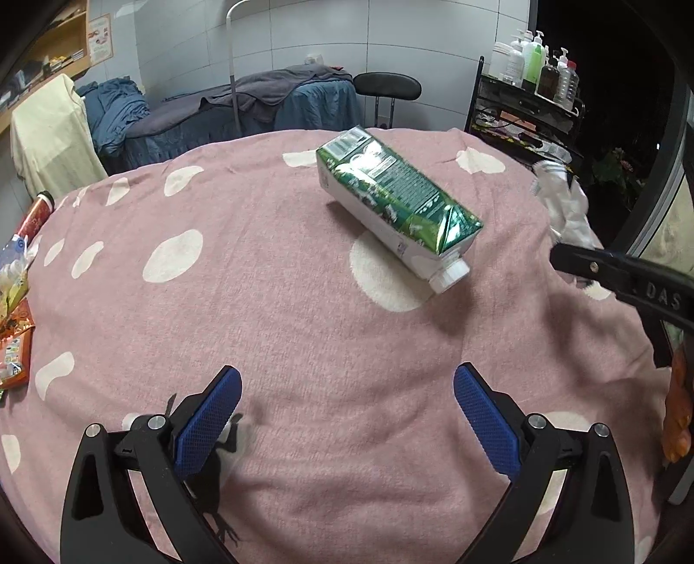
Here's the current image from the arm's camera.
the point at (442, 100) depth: 97.0 cm.
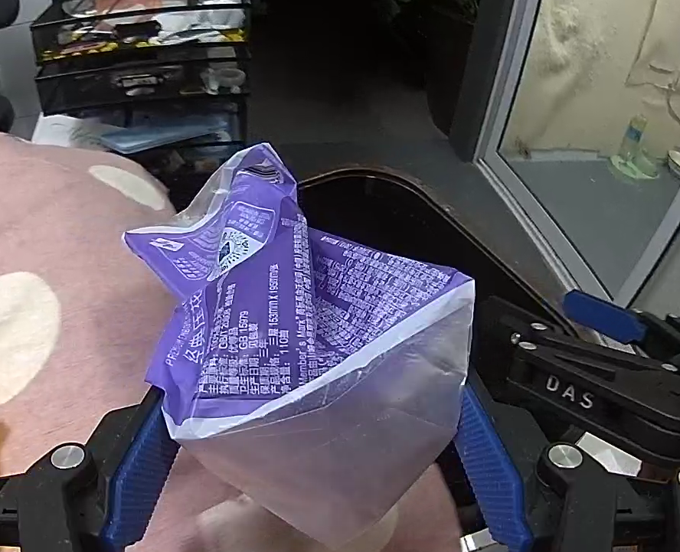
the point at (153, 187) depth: 37.6 cm.
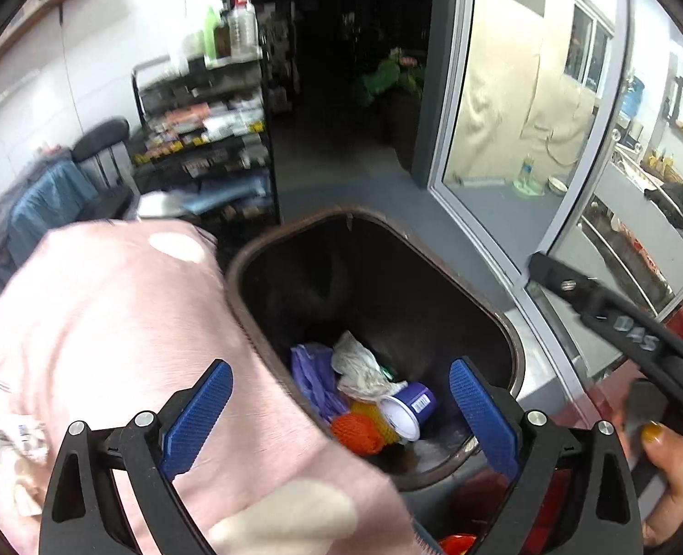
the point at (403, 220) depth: 138.1 cm.
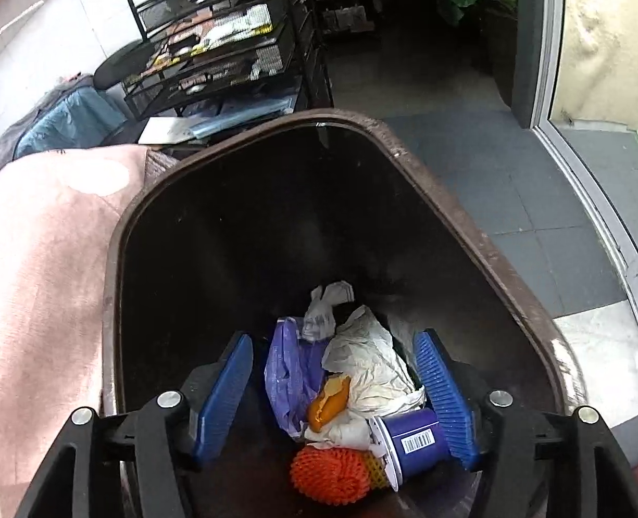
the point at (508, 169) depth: 102.3 cm.
